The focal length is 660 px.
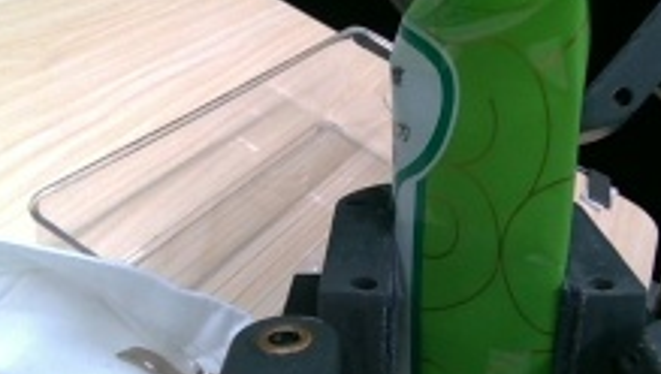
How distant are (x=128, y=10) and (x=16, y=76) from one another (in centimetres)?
12.0

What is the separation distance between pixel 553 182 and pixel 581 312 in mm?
17

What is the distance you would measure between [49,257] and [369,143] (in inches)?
12.17

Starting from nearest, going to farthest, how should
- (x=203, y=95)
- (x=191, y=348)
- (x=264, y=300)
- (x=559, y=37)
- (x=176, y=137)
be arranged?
(x=559, y=37) < (x=191, y=348) < (x=264, y=300) < (x=176, y=137) < (x=203, y=95)

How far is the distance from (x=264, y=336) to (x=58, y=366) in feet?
0.52

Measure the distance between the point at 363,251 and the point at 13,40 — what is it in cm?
41.9

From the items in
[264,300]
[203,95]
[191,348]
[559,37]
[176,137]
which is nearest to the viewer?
[559,37]

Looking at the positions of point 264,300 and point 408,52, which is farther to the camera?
point 264,300

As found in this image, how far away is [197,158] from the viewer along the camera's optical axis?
0.41 m

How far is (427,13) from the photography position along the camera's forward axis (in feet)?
0.26

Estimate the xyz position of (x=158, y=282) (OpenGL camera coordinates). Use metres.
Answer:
(-0.050, -0.028, -0.200)

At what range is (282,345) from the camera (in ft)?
0.25

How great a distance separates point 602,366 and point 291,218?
32.3 centimetres

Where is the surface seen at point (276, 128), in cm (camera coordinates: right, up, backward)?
(-3.5, 3.9, -46.0)

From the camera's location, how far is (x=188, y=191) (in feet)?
1.28

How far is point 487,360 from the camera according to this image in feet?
0.28

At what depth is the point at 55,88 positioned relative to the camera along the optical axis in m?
0.42

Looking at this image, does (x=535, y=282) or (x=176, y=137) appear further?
(x=176, y=137)

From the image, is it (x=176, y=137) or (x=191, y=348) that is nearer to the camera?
(x=191, y=348)

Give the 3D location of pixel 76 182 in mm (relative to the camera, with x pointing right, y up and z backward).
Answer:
(-133, 1, -368)

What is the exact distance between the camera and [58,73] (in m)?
0.43

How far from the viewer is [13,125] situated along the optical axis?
0.39 meters

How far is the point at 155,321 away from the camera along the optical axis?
0.697 ft
